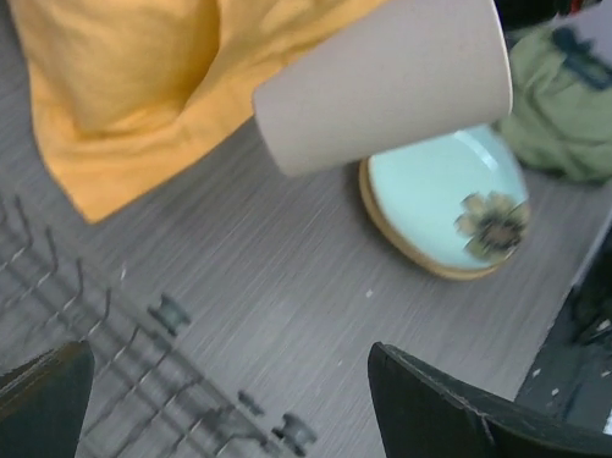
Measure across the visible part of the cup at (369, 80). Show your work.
True span ≈ 13.1 cm
Opposite edges: (254, 114), (504, 42)
Span in pixels = √((504 − 254)² + (114 − 42)²) = 260 px
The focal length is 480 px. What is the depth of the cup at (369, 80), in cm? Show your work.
Distance = focal length × true span / span in pixels = 480 × 13.1 / 260 = 24.2 cm
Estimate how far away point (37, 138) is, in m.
0.419
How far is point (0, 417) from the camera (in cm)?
9.1
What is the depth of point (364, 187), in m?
0.483
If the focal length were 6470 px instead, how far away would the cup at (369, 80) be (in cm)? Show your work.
Distance = focal length × true span / span in pixels = 6470 × 13.1 / 260 = 326.0 cm
